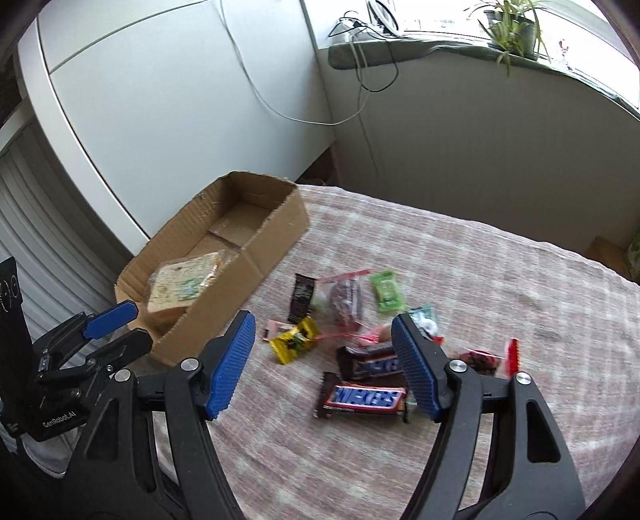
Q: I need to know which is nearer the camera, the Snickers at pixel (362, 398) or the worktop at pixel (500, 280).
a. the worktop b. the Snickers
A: b. the Snickers
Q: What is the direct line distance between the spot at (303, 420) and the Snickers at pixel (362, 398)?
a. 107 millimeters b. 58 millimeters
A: b. 58 millimeters
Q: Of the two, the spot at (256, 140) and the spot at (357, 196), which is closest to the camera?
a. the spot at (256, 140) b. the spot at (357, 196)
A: b. the spot at (357, 196)
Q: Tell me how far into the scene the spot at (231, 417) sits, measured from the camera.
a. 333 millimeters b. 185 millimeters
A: b. 185 millimeters
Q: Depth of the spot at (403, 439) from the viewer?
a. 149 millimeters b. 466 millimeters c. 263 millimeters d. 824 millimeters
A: a. 149 millimeters
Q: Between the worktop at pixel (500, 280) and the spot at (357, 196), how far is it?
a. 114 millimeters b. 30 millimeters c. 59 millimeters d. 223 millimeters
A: d. 223 millimeters
